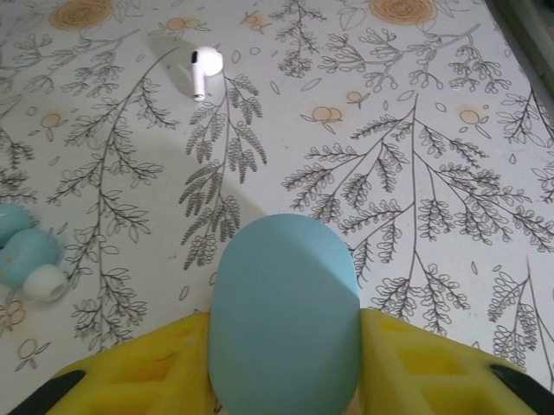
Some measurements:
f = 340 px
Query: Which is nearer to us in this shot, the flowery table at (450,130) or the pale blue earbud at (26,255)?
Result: The pale blue earbud
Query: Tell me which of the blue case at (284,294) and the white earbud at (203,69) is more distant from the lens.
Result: The white earbud
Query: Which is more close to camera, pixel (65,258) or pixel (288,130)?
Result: Pixel (65,258)
